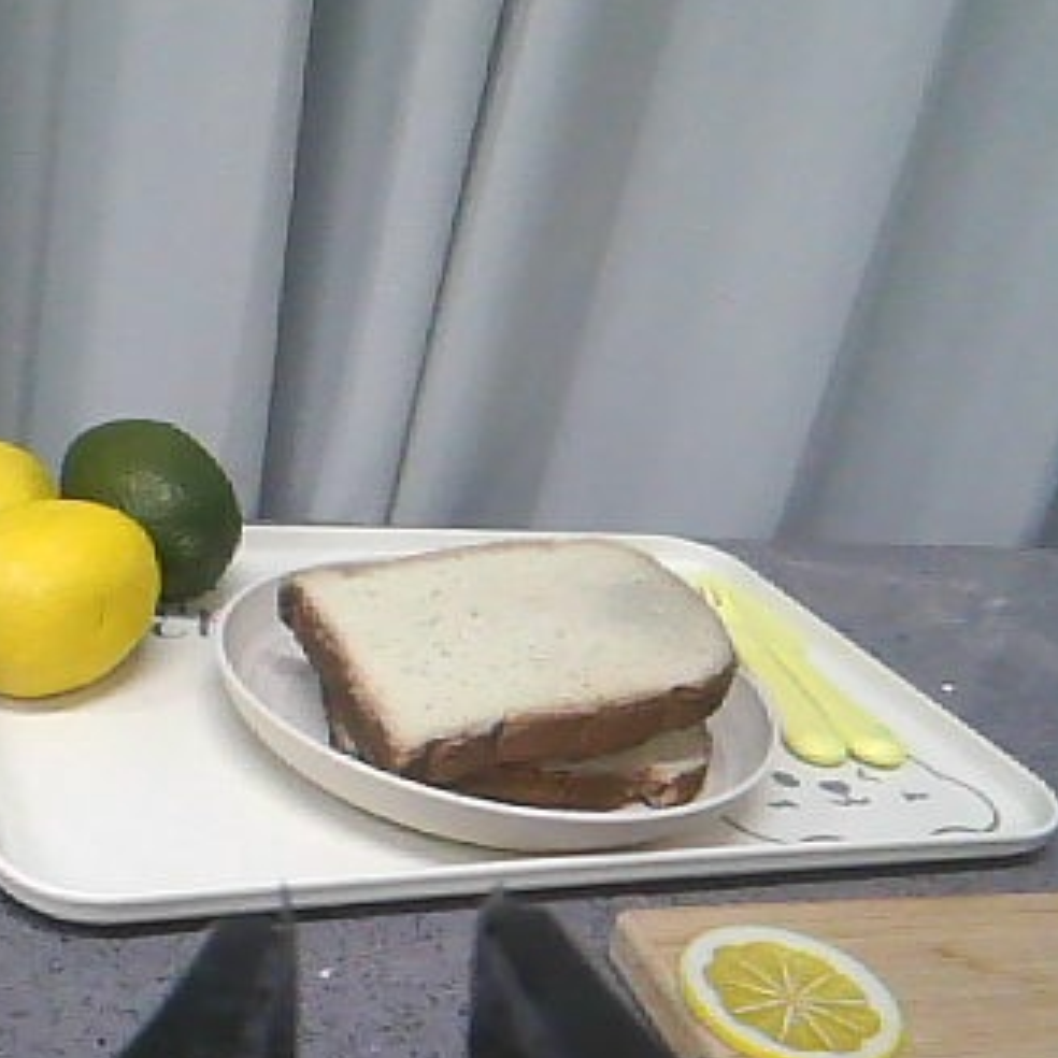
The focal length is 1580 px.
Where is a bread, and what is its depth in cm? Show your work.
Position in the image: (472, 659)
Edge pixels: (325, 683), (721, 625)
Span in the image = sqrt((721 - 325)^2 + (683 - 625)^2) = 400 px
True span: about 13.9 cm
Depth = focal length * true span / span in the image = 1580 * 13.9 / 400 = 54.9 cm
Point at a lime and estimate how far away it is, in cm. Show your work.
Position in the image: (149, 472)
Edge pixels: (94, 430), (227, 567)
Span in the image = sqrt((227 - 94)^2 + (567 - 430)^2) = 191 px
True span: about 7.4 cm
Depth = focal length * true span / span in the image = 1580 * 7.4 / 191 = 61.2 cm
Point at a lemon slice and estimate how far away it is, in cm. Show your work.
Position in the image: (785, 998)
Edge pixels: (681, 959), (900, 1043)
Span in the image = sqrt((900 - 681)^2 + (1043 - 959)^2) = 235 px
True span: about 5.9 cm
Depth = focal length * true span / span in the image = 1580 * 5.9 / 235 = 39.7 cm
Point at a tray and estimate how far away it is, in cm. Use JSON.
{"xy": [127, 798], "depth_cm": 48.9}
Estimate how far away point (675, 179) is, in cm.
77.3
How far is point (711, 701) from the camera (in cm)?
51.9
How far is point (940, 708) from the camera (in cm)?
62.3
